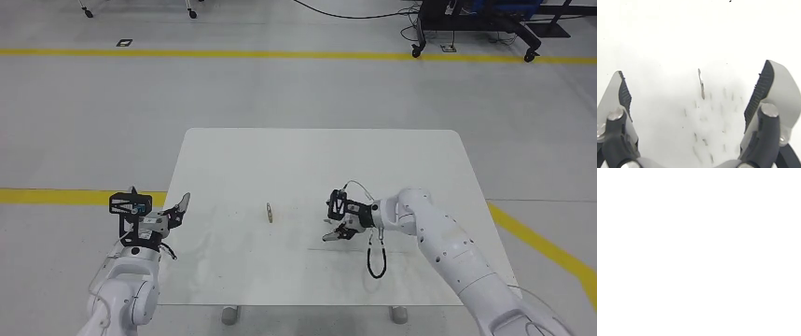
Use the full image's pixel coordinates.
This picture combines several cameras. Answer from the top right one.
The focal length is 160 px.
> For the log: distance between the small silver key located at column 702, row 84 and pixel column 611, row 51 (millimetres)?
104 millimetres
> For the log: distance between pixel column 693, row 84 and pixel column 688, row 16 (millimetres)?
75 millimetres
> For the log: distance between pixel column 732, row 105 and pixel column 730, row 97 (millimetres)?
8 millimetres
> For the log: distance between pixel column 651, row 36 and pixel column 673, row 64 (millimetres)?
41 millimetres
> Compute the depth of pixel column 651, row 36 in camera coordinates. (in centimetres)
16.7 centimetres
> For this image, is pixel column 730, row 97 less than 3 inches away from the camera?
No
